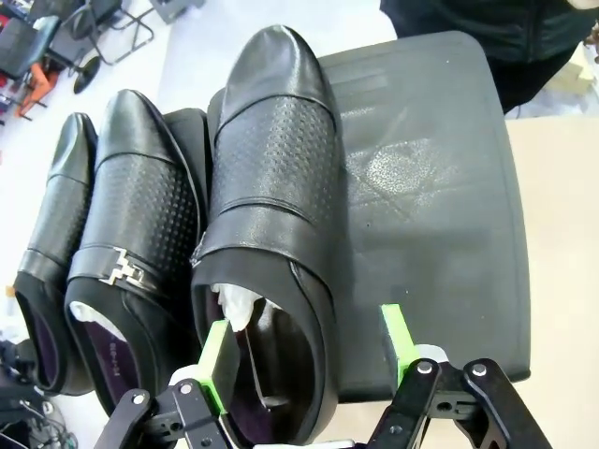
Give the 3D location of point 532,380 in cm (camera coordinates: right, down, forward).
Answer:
(20.8, 13.6, 23.4)

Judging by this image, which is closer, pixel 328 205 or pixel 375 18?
pixel 328 205

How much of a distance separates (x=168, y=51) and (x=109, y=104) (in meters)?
2.035

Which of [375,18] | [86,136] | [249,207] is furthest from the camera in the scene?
[375,18]

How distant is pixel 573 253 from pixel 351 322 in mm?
220

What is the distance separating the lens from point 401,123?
0.208m

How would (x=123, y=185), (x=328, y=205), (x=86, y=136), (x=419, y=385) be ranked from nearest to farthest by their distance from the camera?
(x=419, y=385)
(x=328, y=205)
(x=123, y=185)
(x=86, y=136)

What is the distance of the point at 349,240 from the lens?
0.227 meters

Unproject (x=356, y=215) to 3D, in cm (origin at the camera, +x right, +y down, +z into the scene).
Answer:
(3.6, -0.9, 22.4)

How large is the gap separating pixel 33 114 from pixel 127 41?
1.469 meters

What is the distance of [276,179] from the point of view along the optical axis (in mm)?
170

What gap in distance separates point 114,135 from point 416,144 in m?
0.225

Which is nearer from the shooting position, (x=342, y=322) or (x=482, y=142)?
(x=482, y=142)

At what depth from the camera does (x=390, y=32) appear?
4.485 feet

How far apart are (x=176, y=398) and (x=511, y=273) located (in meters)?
0.206

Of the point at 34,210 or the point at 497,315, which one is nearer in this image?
the point at 497,315

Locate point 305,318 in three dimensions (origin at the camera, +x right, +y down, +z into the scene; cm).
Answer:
(0.2, 3.9, 14.7)

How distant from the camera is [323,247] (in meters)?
0.170

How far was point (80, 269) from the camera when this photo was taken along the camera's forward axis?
0.189 metres

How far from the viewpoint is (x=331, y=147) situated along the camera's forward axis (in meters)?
0.196

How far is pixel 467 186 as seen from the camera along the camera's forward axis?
0.199m

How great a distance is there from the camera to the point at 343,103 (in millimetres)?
219

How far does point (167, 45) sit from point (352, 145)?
2214 mm
